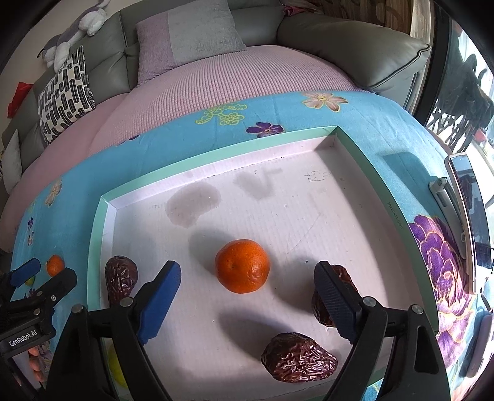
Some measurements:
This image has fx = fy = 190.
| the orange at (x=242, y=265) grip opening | 1.5 in |
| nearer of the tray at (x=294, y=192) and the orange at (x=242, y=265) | the orange |
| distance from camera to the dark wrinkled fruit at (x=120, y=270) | 5.2 in |
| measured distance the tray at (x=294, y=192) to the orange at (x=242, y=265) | 3.6 in |
